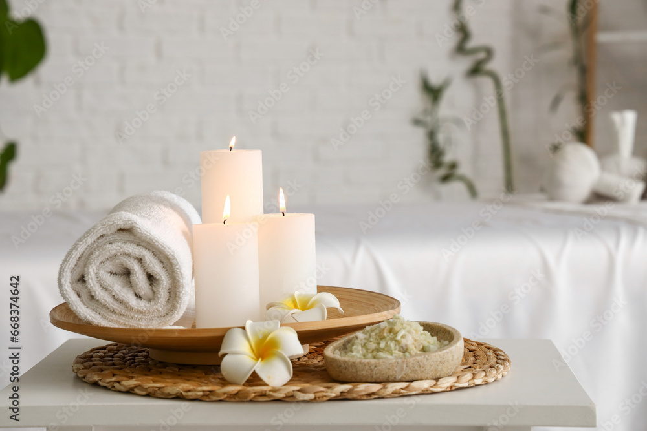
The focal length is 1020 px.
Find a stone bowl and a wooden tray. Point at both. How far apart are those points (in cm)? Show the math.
Stone bowl: pixel (398, 364), depth: about 86.3 cm
Wooden tray: pixel (212, 337), depth: about 88.6 cm
Gap across the image: about 16.1 cm
Depth gap = 88.6 - 86.3 = 2.3 cm
Straight-line distance = sqrt(gap across the image^2 + depth gap^2) = sqrt(16.1^2 + 2.3^2) = 16.3 cm
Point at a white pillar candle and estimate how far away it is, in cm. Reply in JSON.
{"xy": [226, 272], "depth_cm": 90.6}
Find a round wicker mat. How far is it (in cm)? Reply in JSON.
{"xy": [301, 384], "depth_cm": 87.4}
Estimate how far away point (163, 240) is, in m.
0.92
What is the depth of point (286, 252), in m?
0.95
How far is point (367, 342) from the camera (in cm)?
89.3
